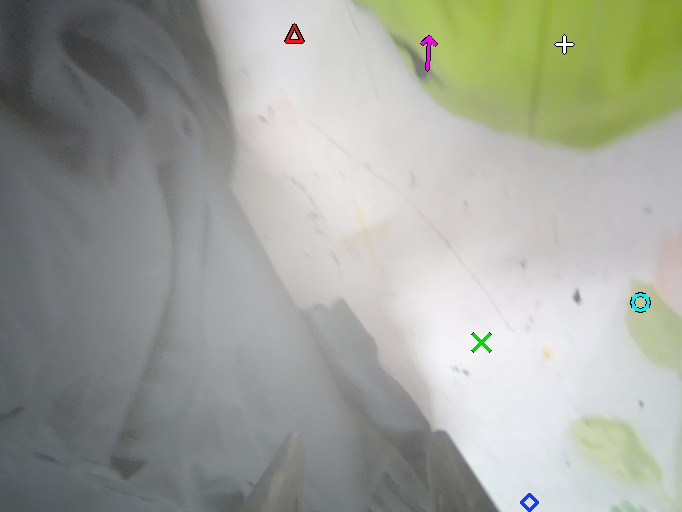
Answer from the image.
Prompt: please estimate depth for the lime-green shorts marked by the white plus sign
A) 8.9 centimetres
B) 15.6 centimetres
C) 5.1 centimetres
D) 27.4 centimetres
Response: C)

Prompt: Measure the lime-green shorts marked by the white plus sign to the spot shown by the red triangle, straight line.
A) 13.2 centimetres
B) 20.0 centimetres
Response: A)

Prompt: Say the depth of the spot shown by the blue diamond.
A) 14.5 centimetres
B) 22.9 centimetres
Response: A)

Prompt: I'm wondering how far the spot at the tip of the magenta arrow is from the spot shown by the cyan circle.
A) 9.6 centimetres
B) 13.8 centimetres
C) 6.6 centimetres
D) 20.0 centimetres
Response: B)

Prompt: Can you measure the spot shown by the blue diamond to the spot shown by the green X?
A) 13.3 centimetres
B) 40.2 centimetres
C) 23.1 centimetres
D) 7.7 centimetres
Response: D)

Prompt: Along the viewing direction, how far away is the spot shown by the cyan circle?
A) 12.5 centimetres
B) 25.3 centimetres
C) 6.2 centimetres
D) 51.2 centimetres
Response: A)

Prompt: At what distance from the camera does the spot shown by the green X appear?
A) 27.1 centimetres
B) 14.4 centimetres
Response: B)

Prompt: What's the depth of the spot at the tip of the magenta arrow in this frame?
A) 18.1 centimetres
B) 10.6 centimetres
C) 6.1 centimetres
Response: C)

